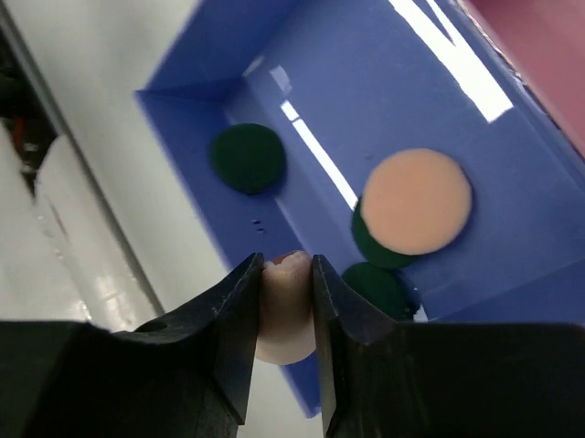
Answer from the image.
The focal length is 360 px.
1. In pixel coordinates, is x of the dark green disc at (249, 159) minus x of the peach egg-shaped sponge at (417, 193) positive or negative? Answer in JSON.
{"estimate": "negative"}
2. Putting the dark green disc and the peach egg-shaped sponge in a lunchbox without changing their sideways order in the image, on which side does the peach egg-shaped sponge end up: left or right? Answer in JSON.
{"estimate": "right"}
